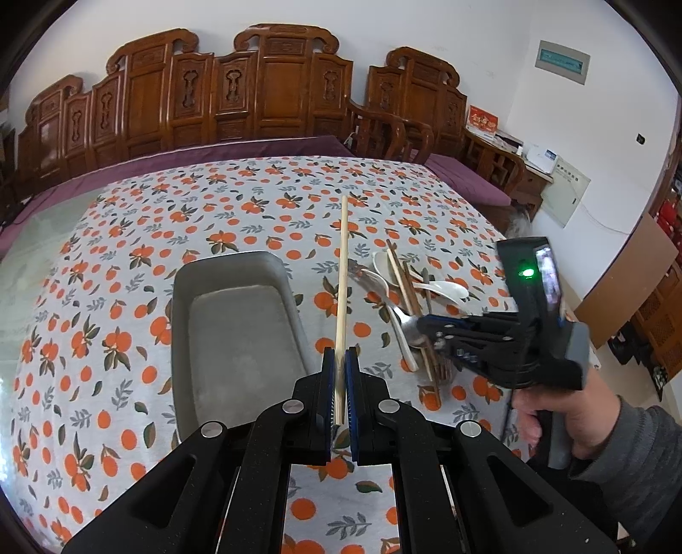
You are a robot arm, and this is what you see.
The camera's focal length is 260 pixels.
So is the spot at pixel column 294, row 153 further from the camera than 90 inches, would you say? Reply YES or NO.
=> NO
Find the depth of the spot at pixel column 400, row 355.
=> It's roughly 11.3 inches from the lens.
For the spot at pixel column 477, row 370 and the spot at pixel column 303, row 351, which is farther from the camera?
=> The spot at pixel column 303, row 351 is the farther one.
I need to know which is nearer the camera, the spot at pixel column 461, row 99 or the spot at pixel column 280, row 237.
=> The spot at pixel column 280, row 237, by the look of it.
